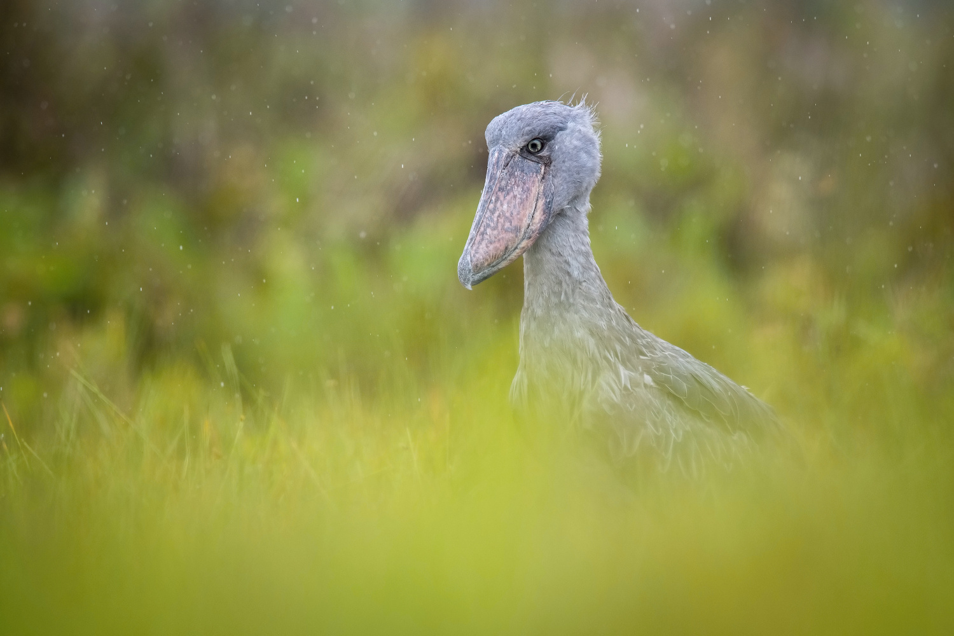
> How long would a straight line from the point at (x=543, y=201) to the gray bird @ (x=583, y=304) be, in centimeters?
17.2 cm.
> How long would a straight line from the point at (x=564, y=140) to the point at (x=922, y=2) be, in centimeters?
74.5 cm.
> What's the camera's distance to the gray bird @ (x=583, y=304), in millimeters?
1755 mm.
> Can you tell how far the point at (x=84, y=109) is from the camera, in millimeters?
2343 mm.
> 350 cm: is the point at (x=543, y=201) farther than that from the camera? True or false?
False.
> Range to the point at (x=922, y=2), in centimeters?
201.8 cm.
